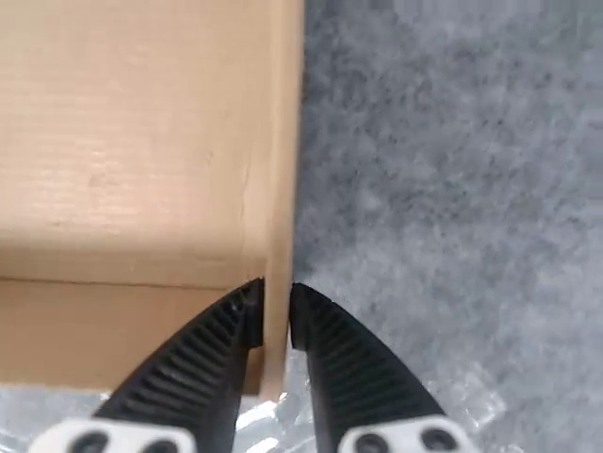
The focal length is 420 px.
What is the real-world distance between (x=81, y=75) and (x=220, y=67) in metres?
0.047

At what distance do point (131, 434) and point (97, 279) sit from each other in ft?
0.321

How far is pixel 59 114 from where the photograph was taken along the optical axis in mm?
143

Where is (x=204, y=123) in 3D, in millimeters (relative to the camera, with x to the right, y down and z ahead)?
(-36, -35, 144)

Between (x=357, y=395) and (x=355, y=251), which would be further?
(x=355, y=251)

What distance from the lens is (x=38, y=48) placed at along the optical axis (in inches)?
5.47

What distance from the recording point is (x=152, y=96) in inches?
5.65

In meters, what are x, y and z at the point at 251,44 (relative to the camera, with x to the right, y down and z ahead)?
(-0.019, -0.059, 0.137)

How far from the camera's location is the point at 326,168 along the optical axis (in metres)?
0.140

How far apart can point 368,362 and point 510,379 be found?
0.333 ft

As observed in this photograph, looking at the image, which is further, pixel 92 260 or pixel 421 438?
pixel 92 260

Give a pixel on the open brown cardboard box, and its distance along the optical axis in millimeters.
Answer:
(140, 142), 143 millimeters

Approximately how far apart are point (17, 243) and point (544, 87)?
18.5 centimetres

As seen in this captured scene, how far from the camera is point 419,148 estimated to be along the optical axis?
0.138 metres

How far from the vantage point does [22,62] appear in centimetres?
14.0

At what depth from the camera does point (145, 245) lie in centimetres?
15.3

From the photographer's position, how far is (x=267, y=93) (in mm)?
142

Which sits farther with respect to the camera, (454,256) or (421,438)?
(454,256)
